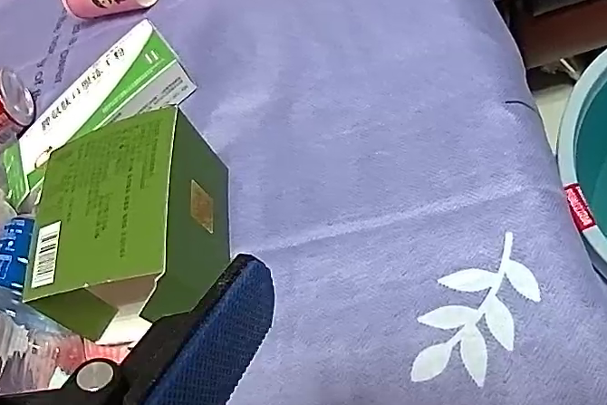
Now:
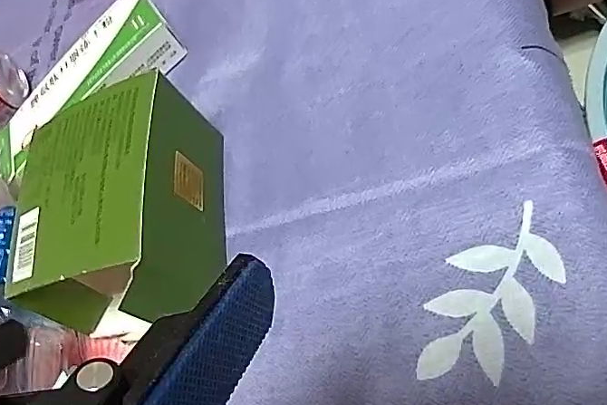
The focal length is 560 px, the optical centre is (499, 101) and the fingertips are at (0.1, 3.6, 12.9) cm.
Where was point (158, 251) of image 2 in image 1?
[178, 266]
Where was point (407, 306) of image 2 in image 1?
[404, 318]
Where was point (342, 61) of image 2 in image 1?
[348, 105]
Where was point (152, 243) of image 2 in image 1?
[174, 258]
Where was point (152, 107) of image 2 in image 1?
[173, 139]
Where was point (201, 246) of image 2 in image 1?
[211, 263]
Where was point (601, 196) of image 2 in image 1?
[570, 231]
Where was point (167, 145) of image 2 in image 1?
[184, 173]
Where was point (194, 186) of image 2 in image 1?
[206, 210]
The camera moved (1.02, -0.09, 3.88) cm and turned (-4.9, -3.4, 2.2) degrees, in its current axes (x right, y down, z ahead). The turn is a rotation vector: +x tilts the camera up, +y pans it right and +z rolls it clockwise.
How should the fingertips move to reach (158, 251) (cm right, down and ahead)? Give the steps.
In image 1: (178, 266)
Lens distortion: too large to triangulate
Depth ≈ 18.1 cm
Right of the camera ≈ -13.1 cm
Down from the camera ≈ 5.8 cm
From the fingertips = (right, down, depth) - fingertips = (-13.1, 5.8, 18.1) - (0.1, 3.6, 12.9) = (-13.2, 2.2, 5.2) cm
Between the fingers? no
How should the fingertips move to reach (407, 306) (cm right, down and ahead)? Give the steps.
In image 1: (404, 318)
Lens distortion: noticeable, but triangulation still works here
With the camera's turn undone = (404, 318) rotated by (4.9, 3.4, -2.2) degrees = (447, 266)
Parallax in x = 447 - 407 = 40 px
Pixels from centre = 447 - 499 = -52 px
Depth = (focal length · move right - pixels from centre · move ahead) / parallax = (560 · 1.02 - (-52) · 3.88) / 40 = (571.2 - (-201.76)) / 40 = 772.96 / 40 = 19.3 cm
Right of the camera ≈ -3.4 cm
Down from the camera ≈ 7.5 cm
From the fingertips = (right, down, depth) - fingertips = (-3.4, 7.5, 19.3) - (0.1, 3.6, 12.9) = (-3.5, 3.9, 6.4) cm
Between the fingers? no
